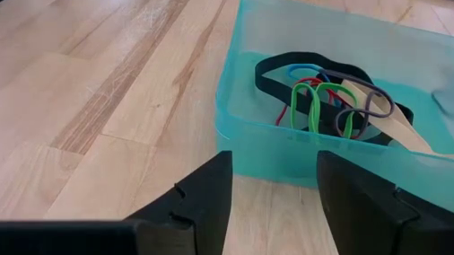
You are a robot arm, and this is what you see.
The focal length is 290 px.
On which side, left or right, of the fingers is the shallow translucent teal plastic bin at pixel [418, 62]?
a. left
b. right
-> b.
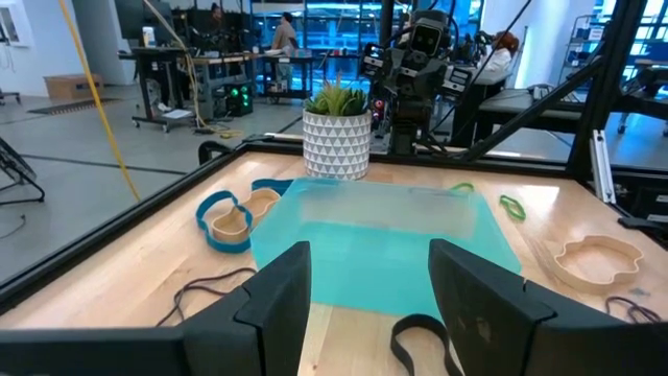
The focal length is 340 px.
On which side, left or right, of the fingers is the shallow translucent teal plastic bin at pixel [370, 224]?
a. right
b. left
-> a.
